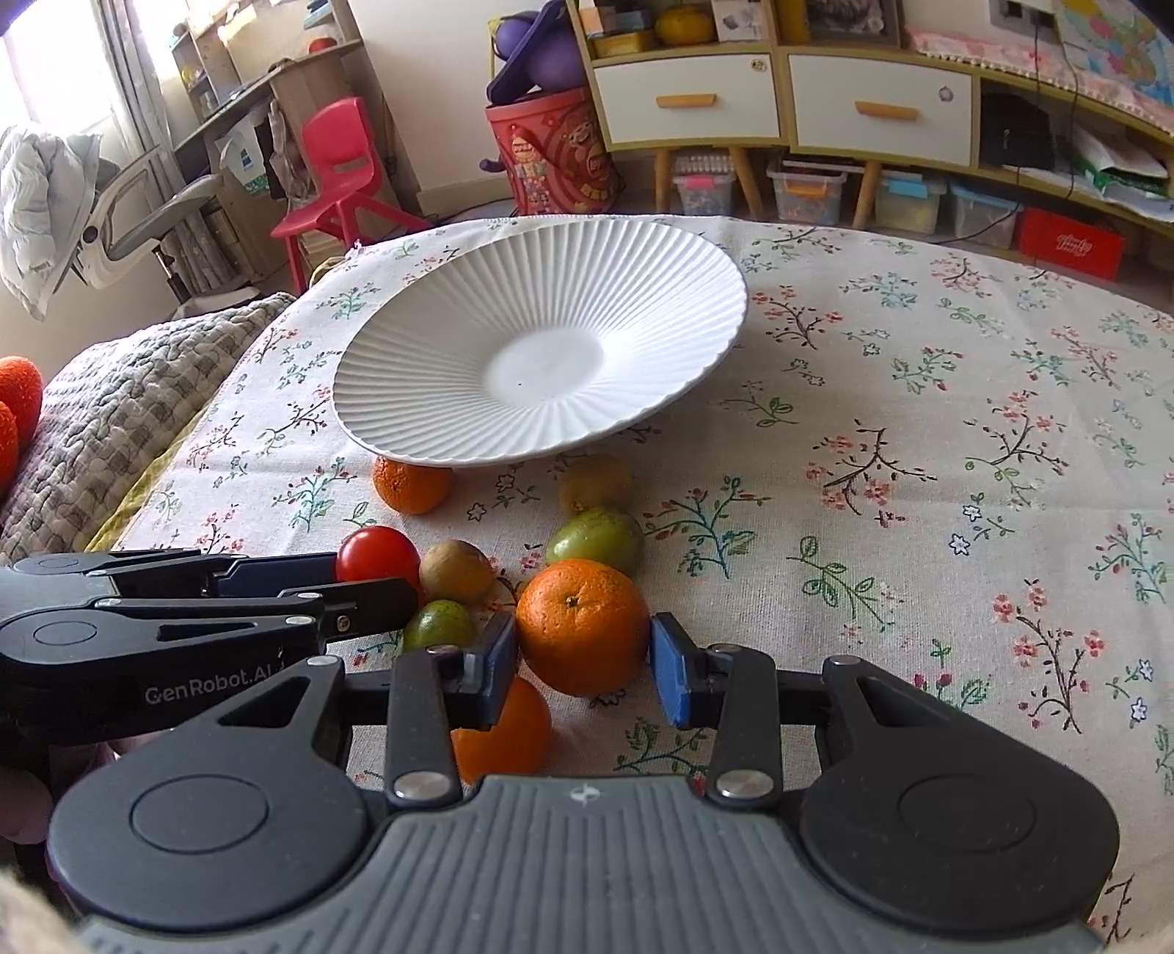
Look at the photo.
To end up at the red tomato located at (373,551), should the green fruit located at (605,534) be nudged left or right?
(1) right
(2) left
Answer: (2)
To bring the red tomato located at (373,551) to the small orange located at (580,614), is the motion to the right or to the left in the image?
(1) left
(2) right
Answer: (2)
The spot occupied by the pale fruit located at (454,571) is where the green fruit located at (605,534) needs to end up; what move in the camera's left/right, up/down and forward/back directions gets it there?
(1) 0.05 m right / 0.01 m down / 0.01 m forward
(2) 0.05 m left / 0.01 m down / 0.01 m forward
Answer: (2)
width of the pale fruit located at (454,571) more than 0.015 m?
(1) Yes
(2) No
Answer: (1)
